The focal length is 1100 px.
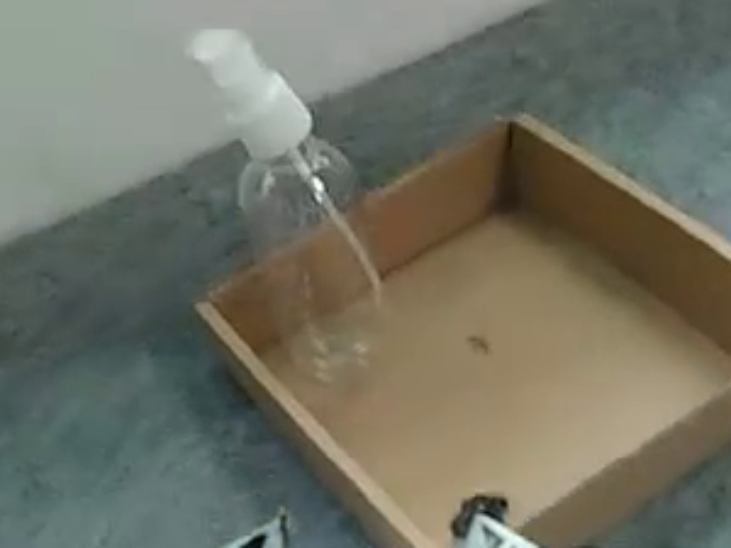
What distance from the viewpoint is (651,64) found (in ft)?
1.727

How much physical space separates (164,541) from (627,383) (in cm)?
17.5

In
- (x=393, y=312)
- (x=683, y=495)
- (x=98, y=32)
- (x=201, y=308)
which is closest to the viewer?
(x=683, y=495)

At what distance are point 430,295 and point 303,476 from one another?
0.313 ft

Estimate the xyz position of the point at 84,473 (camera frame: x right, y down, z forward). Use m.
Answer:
(-0.107, 0.076, 0.410)

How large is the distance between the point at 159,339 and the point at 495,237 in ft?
0.478

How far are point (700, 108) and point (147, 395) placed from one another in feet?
0.888

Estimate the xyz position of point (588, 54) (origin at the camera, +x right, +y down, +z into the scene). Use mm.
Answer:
(106, -103, 540)

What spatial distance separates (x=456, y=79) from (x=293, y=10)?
3.34 inches

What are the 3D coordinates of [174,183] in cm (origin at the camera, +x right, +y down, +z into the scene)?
(-9.1, -4.3, 52.5)

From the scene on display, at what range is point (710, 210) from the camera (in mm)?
454

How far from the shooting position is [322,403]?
415mm

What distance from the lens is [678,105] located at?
50.2 centimetres

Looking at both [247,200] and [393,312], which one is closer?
[247,200]

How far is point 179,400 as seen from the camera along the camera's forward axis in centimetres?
42.8

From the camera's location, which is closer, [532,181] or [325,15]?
[532,181]

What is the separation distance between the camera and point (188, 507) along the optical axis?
0.391 metres

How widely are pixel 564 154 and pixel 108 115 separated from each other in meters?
0.210

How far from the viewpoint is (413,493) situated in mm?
379

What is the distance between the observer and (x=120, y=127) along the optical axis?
20.28 inches

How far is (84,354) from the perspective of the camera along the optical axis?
455 mm

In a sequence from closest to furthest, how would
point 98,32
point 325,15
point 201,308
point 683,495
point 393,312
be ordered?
point 683,495 → point 201,308 → point 393,312 → point 98,32 → point 325,15
